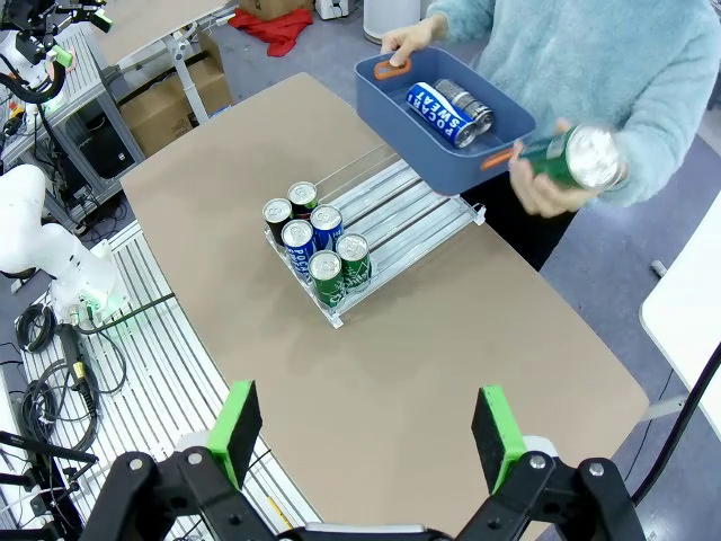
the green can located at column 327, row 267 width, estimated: 4.6 centimeters.
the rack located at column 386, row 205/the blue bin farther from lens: The rack.
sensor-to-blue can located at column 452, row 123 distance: 61.6 centimeters.
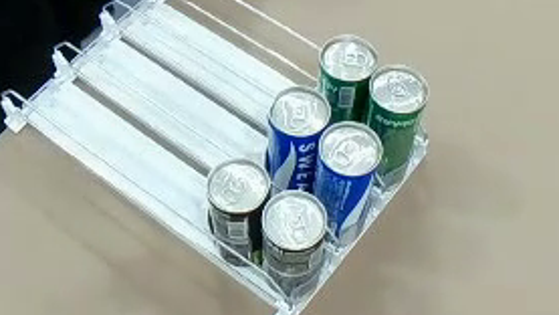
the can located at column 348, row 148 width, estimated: 4.7 centimeters.
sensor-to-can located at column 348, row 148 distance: 58.4 centimeters.
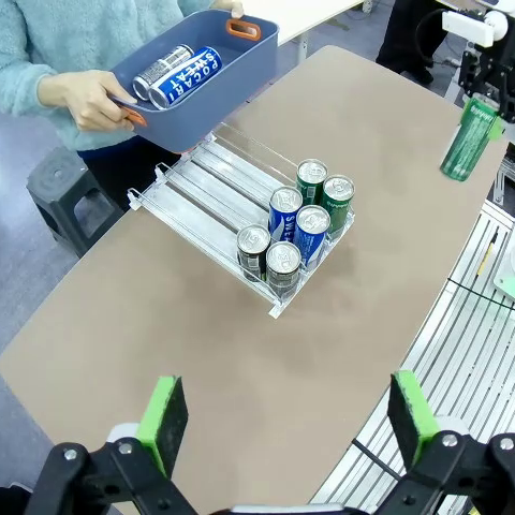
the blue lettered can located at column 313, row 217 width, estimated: 4.7 centimeters.
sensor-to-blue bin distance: 56.6 centimeters.
